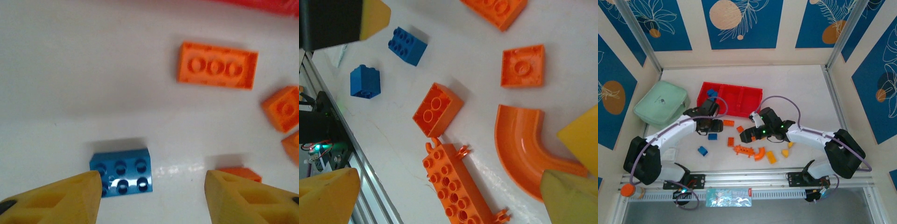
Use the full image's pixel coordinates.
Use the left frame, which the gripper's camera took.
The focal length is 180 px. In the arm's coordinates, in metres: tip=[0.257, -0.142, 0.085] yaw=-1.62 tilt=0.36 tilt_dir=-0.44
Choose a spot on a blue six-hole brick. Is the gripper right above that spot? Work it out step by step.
Blue six-hole brick: pixel (122, 171)
Going straight down, the gripper lands at: (141, 142)
Error right in the picture ≈ -0.016 m
Error up in the picture ≈ -0.019 m
Picture right, in the arm's axes = (cos(yaw), sin(yaw)) = (cos(-1.62), sin(-1.62)) = (-0.049, -0.999)
Picture up, in the arm's axes = (-sin(yaw), cos(yaw)) = (0.999, -0.049)
Move = error right × picture right + error up × picture up = -0.016 × (-0.049, -0.999) + (-0.019) × (0.999, -0.049) = (-0.018, 0.017) m
New position = tip + move = (0.257, -0.142) + (-0.018, 0.017) = (0.239, -0.125) m
Length of the move = √((-0.018)² + 0.017²) = 0.025 m
Lined up (within 0.02 m)? 0.025 ≥ 0.02, so no
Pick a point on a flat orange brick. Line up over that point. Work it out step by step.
Flat orange brick: pixel (217, 65)
Going straight down, the gripper lands at: (141, 142)
Error right in the picture ≈ 0.065 m
Error up in the picture ≈ 0.065 m
Picture right, in the arm's axes = (cos(yaw), sin(yaw)) = (cos(-1.62), sin(-1.62)) = (-0.049, -0.999)
Picture up, in the arm's axes = (-sin(yaw), cos(yaw)) = (0.999, -0.049)
Move = error right × picture right + error up × picture up = 0.065 × (-0.049, -0.999) + 0.065 × (0.999, -0.049) = (0.062, -0.068) m
New position = tip + move = (0.257, -0.142) + (0.062, -0.068) = (0.319, -0.210) m
Length of the move = √(0.062² + (-0.068)²) = 0.092 m
Lined up to begin with (within 0.02 m)? 0.092 ≥ 0.02, so no
